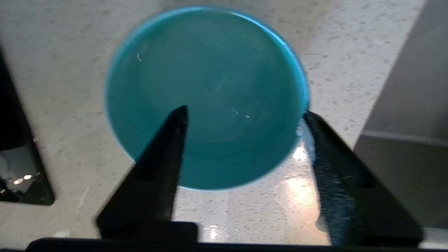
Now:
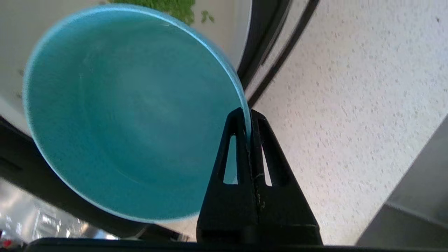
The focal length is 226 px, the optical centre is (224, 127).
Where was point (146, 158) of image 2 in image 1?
out of view
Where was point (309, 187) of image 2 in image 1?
hidden
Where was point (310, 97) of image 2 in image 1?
out of view
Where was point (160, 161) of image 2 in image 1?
out of view
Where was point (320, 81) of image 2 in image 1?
out of view
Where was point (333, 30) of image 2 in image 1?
out of view
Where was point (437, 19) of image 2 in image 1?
out of view
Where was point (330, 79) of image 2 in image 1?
out of view
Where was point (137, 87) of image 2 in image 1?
out of view
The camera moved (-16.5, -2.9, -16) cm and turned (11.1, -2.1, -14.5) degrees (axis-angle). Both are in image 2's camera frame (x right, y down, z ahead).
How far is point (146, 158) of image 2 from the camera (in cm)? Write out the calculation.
In image 1: out of view, so can't triangulate
Depth ≈ 18.1 cm
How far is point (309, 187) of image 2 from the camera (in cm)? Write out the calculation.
In image 1: hidden, so can't triangulate
Depth ≈ 36.1 cm
